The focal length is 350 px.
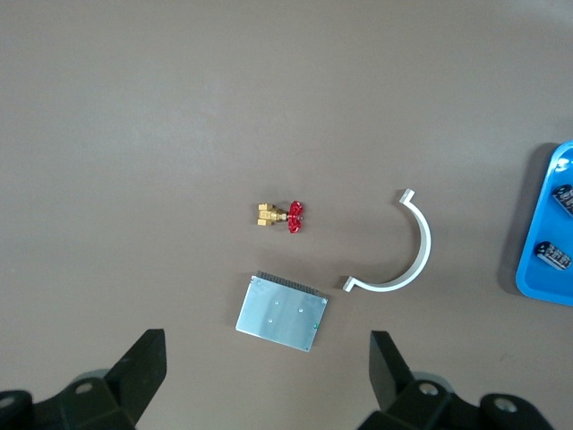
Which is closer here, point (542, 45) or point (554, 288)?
point (542, 45)

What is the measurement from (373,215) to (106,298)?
0.49 m

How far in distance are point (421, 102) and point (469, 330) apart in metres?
0.40

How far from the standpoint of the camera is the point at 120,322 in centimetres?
61.2

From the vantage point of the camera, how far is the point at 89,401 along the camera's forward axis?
98 millimetres

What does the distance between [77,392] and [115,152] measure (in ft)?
1.81

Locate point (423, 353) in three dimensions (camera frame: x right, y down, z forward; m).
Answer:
(0.241, 0.241, 0.617)

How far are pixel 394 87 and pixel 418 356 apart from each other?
0.47m

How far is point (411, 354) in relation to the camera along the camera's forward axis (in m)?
0.62

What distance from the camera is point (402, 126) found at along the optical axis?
569mm

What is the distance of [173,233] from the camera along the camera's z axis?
0.59 m

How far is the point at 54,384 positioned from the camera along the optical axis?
2.053ft

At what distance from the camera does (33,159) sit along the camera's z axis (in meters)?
0.58

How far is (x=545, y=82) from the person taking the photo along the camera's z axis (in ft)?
1.84

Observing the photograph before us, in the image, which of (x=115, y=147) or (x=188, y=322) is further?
(x=188, y=322)

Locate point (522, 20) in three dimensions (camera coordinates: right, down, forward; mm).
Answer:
(371, -316, 548)
